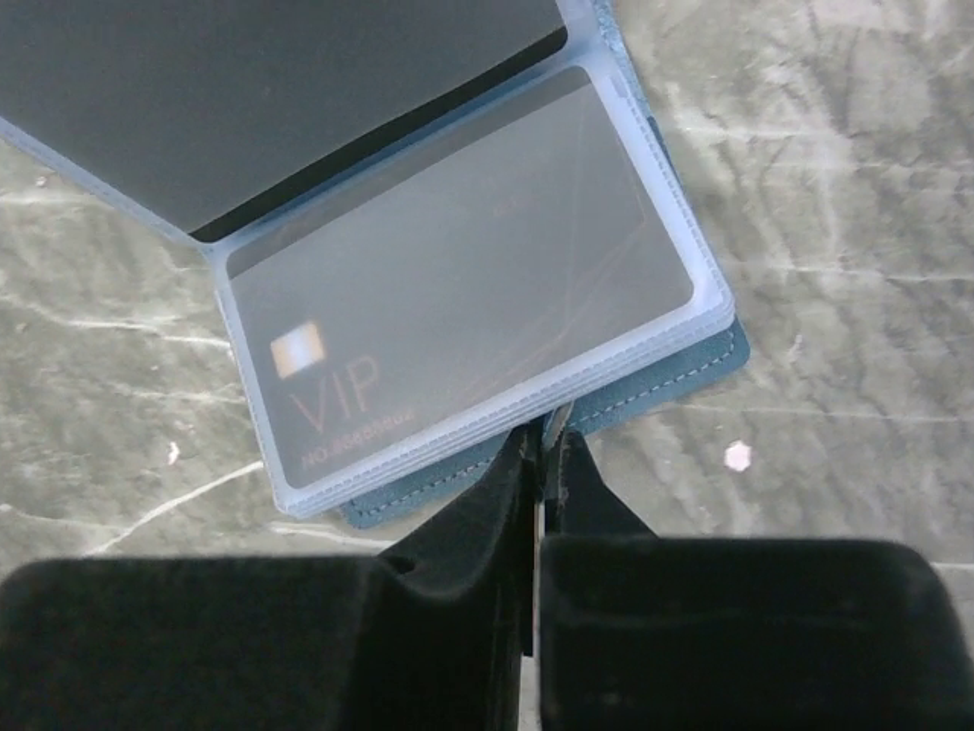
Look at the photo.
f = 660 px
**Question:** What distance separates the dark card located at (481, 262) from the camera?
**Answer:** 0.125m

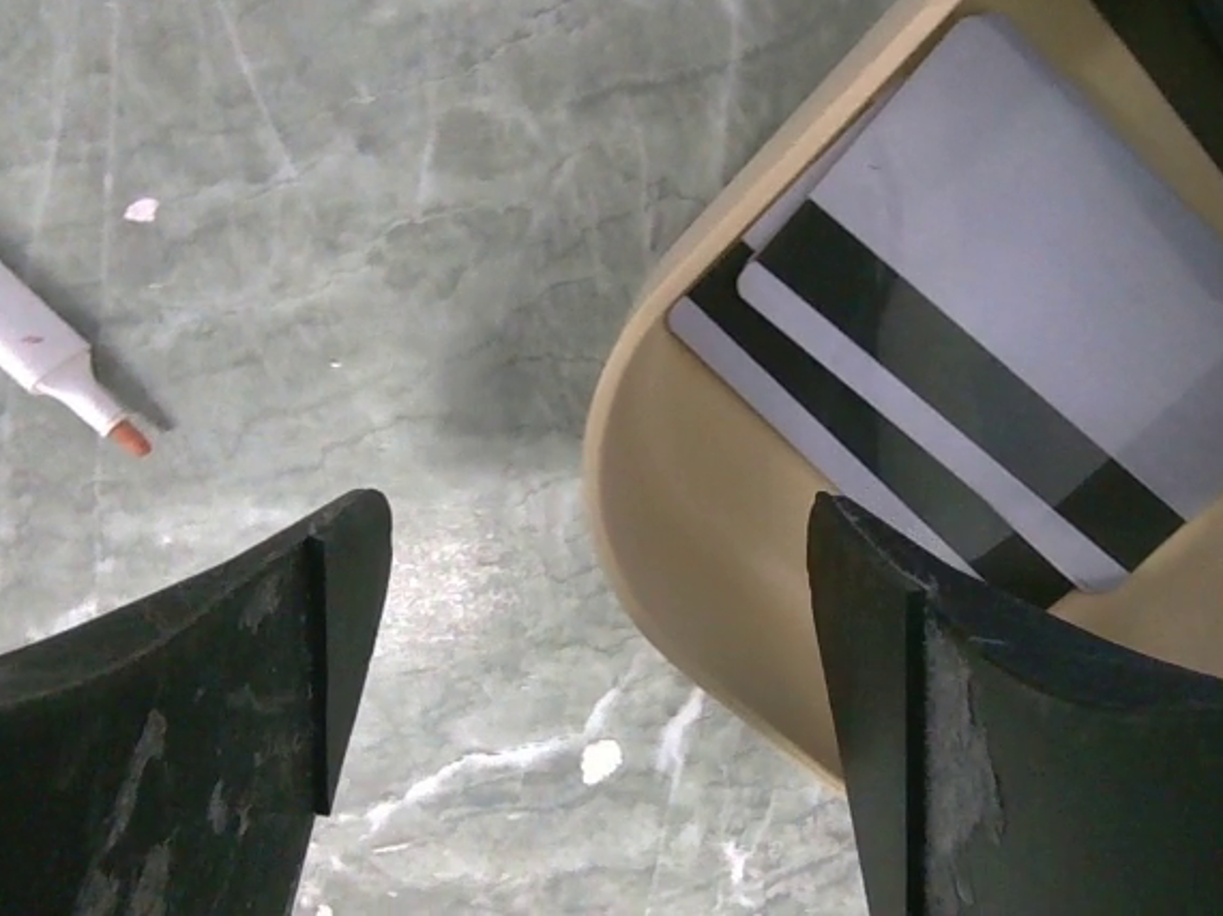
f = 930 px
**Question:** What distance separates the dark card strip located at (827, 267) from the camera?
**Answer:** 0.151m

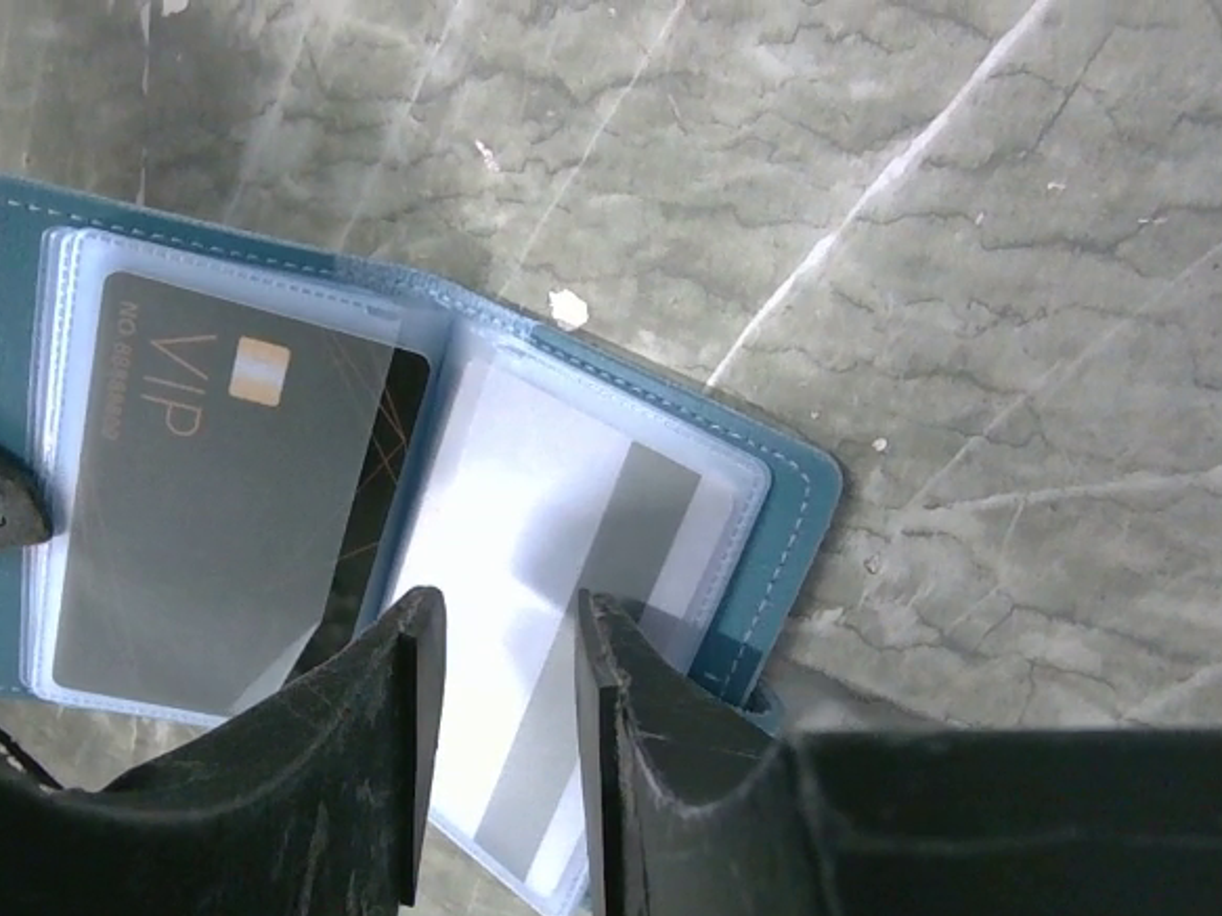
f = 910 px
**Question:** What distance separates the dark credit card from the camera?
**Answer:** 0.157m

